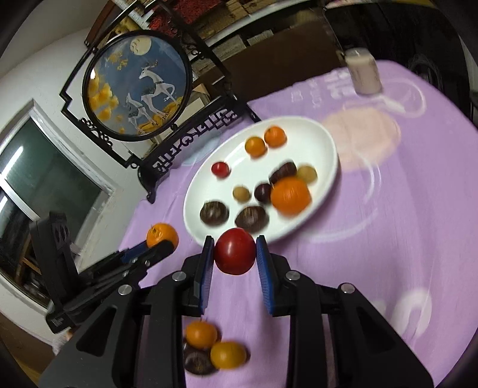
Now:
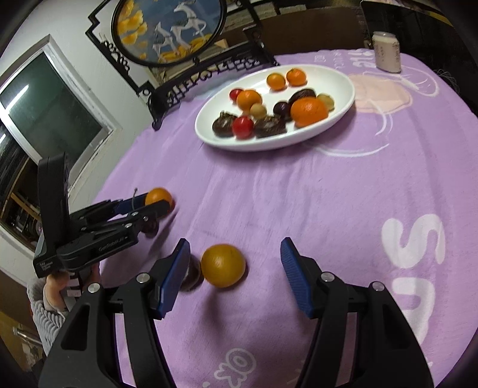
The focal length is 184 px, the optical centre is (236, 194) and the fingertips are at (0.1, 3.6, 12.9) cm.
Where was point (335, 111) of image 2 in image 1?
[318, 183]
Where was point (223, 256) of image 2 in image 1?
[225, 351]
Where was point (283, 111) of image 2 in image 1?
[263, 196]
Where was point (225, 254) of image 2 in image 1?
[226, 350]
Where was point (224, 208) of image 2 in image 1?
[224, 302]
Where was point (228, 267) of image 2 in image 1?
[230, 358]
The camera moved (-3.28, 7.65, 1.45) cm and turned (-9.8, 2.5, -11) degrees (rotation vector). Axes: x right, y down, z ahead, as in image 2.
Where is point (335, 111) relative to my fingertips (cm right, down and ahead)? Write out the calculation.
In image 1: (318, 183)
Lens distortion: too large to triangulate
Depth: about 20.2 cm
Right of the camera: about 13.2 cm
Down from the camera: about -11.2 cm
Offset = (right, down, depth) - fingertips = (13.2, -11.2, 20.2) - (0.1, 3.6, 12.9) = (13.1, -14.8, 7.3) cm
Between the fingers? no
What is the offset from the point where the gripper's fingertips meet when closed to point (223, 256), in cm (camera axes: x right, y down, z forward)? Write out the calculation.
In image 1: (225, 351)
Lens distortion: too large to triangulate
Depth: about 13.5 cm
Right of the camera: about -1.0 cm
Down from the camera: about 4.7 cm
Offset = (right, down, depth) - fingertips = (-1.0, 4.7, 13.5) - (0.1, 3.6, 12.9) = (-1.1, 1.1, 0.6) cm
Between the fingers? maybe
